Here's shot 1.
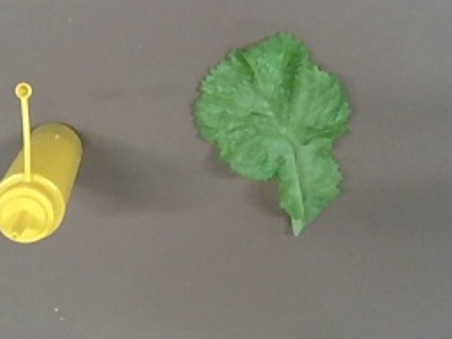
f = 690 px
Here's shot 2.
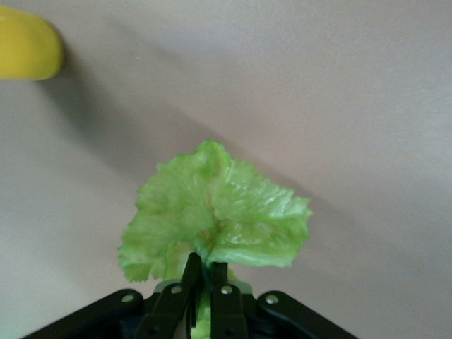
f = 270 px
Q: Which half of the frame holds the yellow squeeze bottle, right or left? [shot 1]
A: left
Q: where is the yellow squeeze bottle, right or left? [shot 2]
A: left
